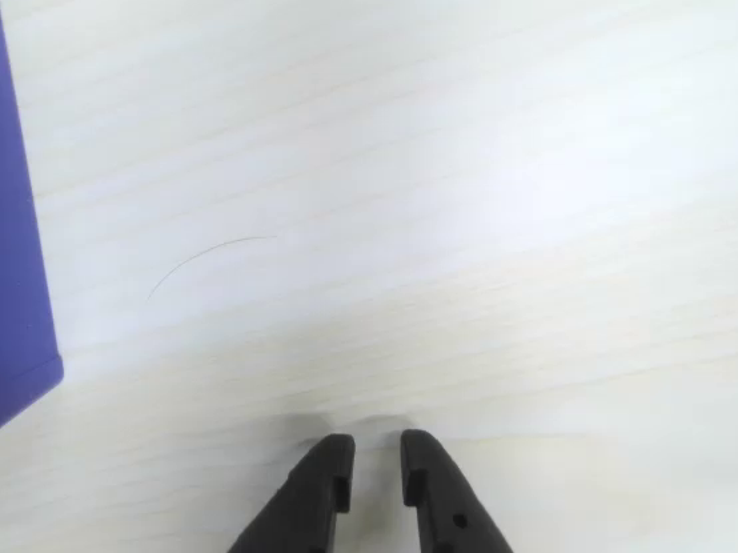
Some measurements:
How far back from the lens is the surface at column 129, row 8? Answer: 13.9 centimeters
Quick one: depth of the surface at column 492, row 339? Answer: 13.7 centimeters
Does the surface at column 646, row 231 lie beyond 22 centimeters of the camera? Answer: no
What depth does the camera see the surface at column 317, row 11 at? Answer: 14.0 centimeters
